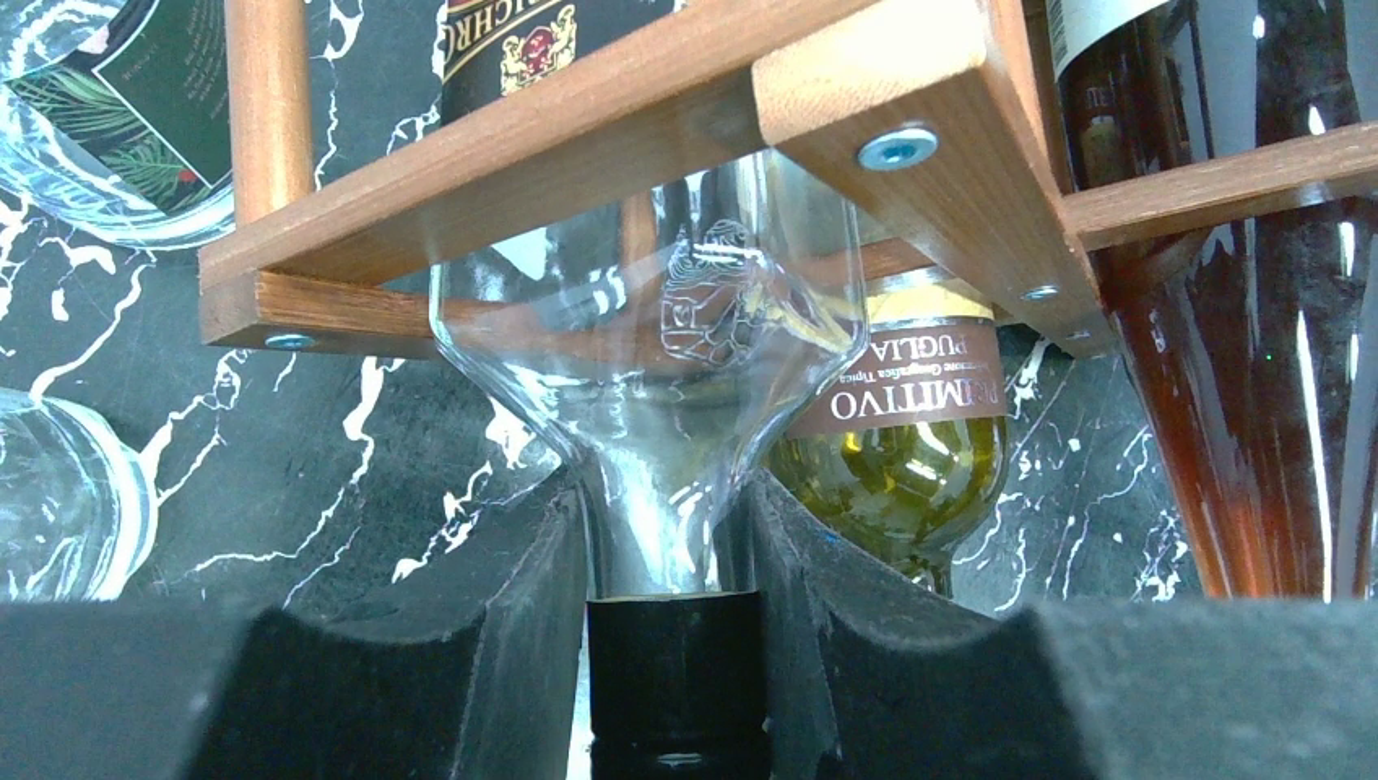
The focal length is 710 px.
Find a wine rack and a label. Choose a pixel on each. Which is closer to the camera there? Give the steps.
Wine rack: at (801, 77), depth: about 6.4 cm
Label: at (925, 374), depth: about 19.1 cm
Comparison: 6.4 < 19.1
Closer: wine rack
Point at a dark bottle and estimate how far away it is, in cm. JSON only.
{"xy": [1198, 82], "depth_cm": 16.8}
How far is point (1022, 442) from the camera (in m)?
0.328
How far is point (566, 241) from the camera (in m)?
0.118
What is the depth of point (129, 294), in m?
0.255
